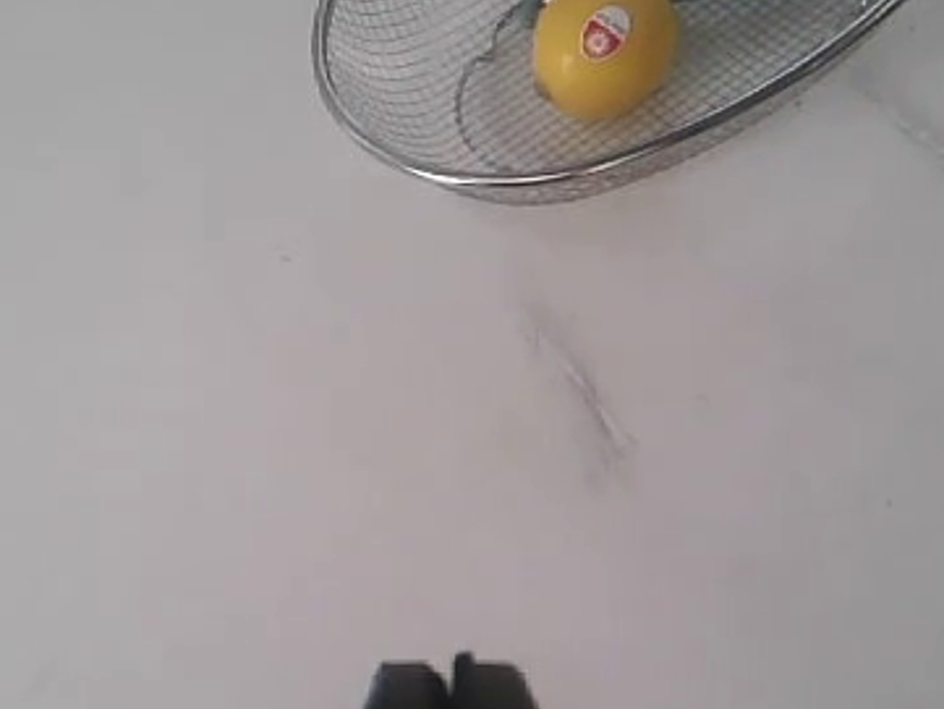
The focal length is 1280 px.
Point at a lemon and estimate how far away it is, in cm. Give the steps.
Position in the image: (605, 37)
Edge pixels: (534, 43), (675, 43)
Size in pixels = 675 - 534 = 141 px
Actual size ≈ 5.7 cm
Depth = focal length * actual size / size in pixels = 1280 * 5.7 / 141 = 51.7 cm
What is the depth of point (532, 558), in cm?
46.8
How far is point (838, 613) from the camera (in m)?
0.43
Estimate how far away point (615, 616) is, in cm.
44.9
